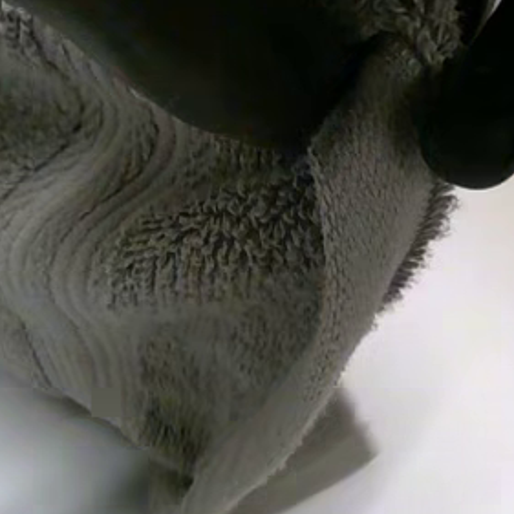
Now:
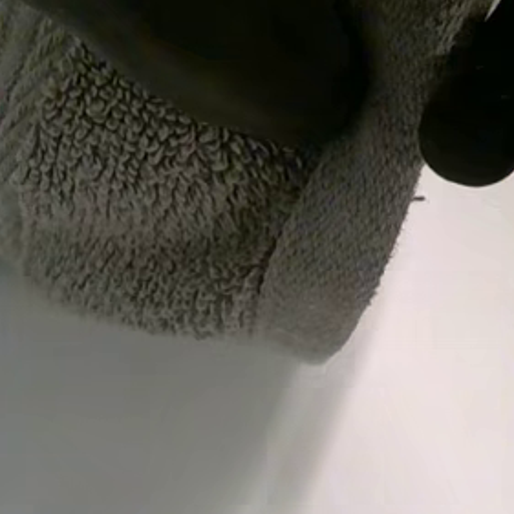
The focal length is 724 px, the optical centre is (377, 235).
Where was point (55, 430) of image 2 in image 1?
out of view
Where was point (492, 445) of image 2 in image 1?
out of view
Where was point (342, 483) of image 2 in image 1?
out of view
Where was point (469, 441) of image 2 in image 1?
out of view
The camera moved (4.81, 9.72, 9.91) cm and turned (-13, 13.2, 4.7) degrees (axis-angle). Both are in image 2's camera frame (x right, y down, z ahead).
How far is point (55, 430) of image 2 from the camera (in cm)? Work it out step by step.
In image 1: out of view, so can't triangulate
Estimated depth: about 19.8 cm
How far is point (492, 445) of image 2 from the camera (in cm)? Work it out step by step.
In image 1: out of view, so can't triangulate
Estimated depth: about 32.0 cm
